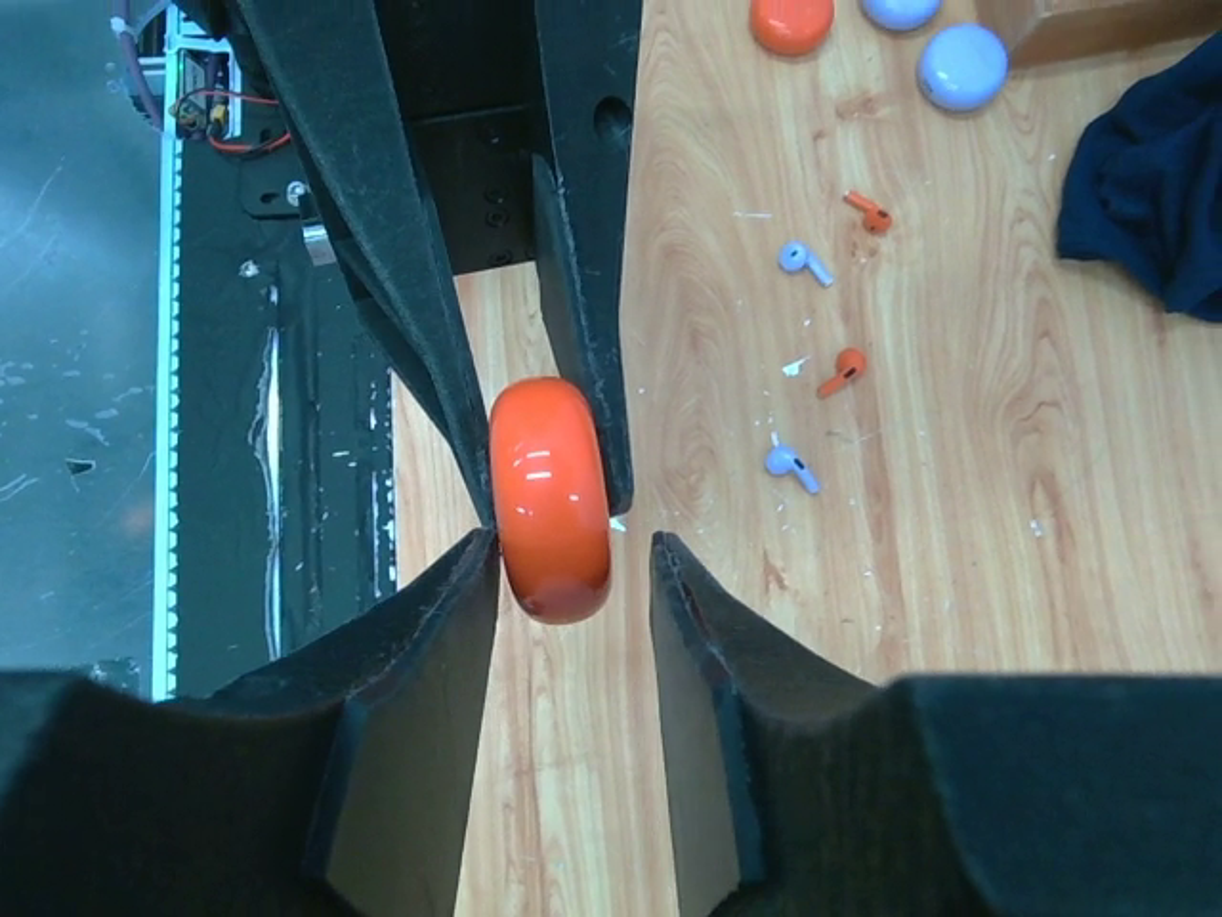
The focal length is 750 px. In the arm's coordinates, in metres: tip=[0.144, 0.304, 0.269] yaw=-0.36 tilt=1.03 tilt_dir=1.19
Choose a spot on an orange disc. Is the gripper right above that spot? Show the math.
Orange disc: pixel (548, 491)
Going straight down, the gripper lands at: (573, 551)
Offset right in the picture: about -0.004 m
Offset up in the picture: about 0.009 m
Picture right, in the arm's axes = (cos(yaw), sin(yaw)) = (cos(-0.36), sin(-0.36)) = (0.936, -0.352)
Picture up, in the arm's axes = (-sin(yaw), cos(yaw)) = (0.352, 0.936)
Move = offset right * picture right + offset up * picture up = -0.004 * (0.936, -0.352) + 0.009 * (0.352, 0.936) = (-0.001, 0.010) m
New position = tip + move = (0.144, 0.304) + (-0.001, 0.010) = (0.143, 0.314) m
Distance to move = sqrt((-0.001)^2 + 0.010^2) = 0.010 m
Lined up (within 0.02 m)? 0.010 < 0.02, so yes
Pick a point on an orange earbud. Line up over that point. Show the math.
Orange earbud: pixel (850, 363)
Going straight down, the gripper lands at: (573, 551)
Offset right in the picture: about 0.151 m
Offset up in the picture: about 0.112 m
Picture right, in the arm's axes = (cos(yaw), sin(yaw)) = (cos(-0.36), sin(-0.36)) = (0.936, -0.352)
Picture up, in the arm's axes = (-sin(yaw), cos(yaw)) = (0.352, 0.936)
Move = offset right * picture right + offset up * picture up = 0.151 * (0.936, -0.352) + 0.112 * (0.352, 0.936) = (0.181, 0.052) m
New position = tip + move = (0.144, 0.304) + (0.181, 0.052) = (0.325, 0.356) m
Distance to move = sqrt(0.181^2 + 0.052^2) = 0.188 m
Lined up before the move (within 0.02 m)? 0.188 >= 0.02, so no
